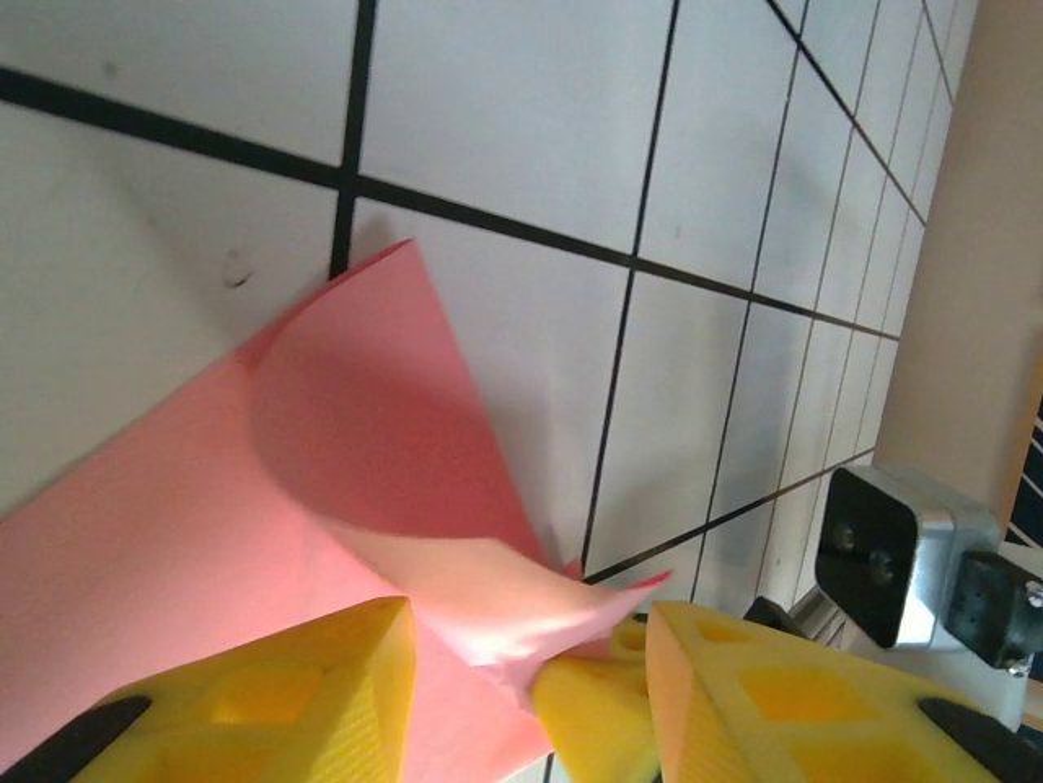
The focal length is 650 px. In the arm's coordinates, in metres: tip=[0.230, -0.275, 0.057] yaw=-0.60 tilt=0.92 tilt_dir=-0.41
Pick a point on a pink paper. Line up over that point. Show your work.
Pink paper: pixel (323, 473)
Where the gripper would land: (329, 530)
Offset right in the picture ≈ 0.001 m
Offset up in the picture ≈ 0.011 m
Picture right, in the arm's axes = (cos(yaw), sin(yaw)) = (cos(-0.60), sin(-0.60)) = (0.825, -0.565)
Picture up, in the arm's axes = (-sin(yaw), cos(yaw)) = (0.565, 0.825)
Move = offset right · picture right + offset up · picture up = 0.001 · (0.825, -0.565) + 0.011 · (0.565, 0.825) = (0.007, 0.009) m
Target = tip + move = (0.230, -0.275) + (0.007, 0.009) = (0.237, -0.266) m
Length of the move = √(0.007² + 0.009²) = 0.011 m
Lined up before moving (within 0.02 m)? 0.011 < 0.02, so yes
